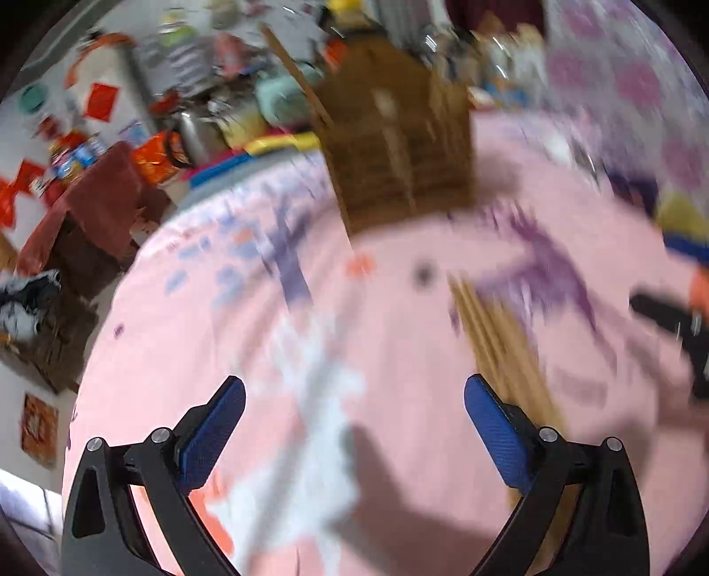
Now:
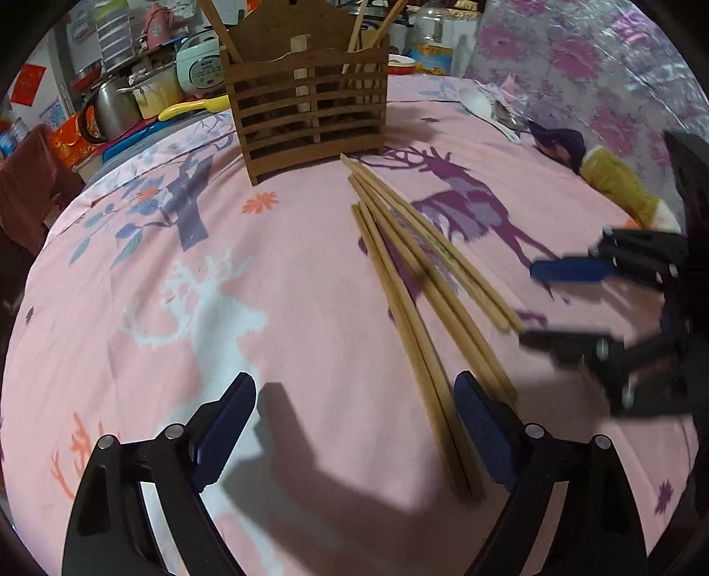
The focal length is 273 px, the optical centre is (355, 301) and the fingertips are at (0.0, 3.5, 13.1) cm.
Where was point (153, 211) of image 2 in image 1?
[253, 257]
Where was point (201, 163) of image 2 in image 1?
[299, 214]
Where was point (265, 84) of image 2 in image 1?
[357, 146]
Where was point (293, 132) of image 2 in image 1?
[386, 189]
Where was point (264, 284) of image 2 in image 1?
[364, 348]
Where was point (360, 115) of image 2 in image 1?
[447, 171]
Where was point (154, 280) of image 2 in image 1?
[260, 334]
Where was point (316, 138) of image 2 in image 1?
[407, 194]
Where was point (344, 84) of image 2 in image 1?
[430, 141]
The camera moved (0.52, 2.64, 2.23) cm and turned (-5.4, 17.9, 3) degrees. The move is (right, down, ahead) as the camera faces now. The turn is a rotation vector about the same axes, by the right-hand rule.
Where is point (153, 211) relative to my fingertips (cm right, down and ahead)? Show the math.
Match in image 1: (253, 257)
Lens distortion: too large to triangulate
Estimated depth: about 19.4 cm
Right of the camera: about -18.9 cm
Down from the camera: about -8.4 cm
Offset = (right, down, depth) - fingertips = (-18.9, -8.4, 19.4) - (0.0, 3.5, 13.1) = (-18.9, -11.9, 6.3) cm
Between the fingers? no
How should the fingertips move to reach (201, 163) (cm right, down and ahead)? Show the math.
Match in image 1: (299, 214)
Lens distortion: too large to triangulate
Estimated depth: about 23.3 cm
Right of the camera: about -16.7 cm
Down from the camera: about -14.9 cm
Offset = (right, down, depth) - fingertips = (-16.7, -14.9, 23.3) - (0.0, 3.5, 13.1) = (-16.7, -18.4, 10.2) cm
Between the fingers? no
